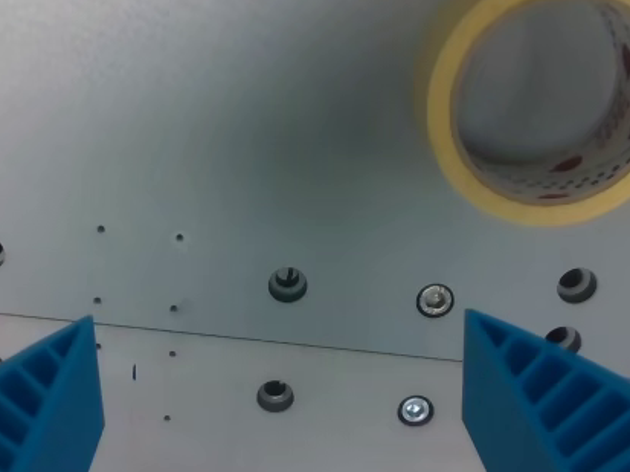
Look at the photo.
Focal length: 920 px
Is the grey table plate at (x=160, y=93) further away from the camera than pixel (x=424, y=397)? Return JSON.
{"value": false}

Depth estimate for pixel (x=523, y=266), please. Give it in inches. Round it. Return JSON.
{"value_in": 17}

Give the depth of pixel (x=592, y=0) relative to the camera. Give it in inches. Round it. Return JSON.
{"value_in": 14}

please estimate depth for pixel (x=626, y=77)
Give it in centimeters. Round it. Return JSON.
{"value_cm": 40}

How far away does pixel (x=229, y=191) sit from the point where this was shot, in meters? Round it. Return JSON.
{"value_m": 0.42}

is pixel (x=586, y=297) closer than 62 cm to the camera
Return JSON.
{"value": true}

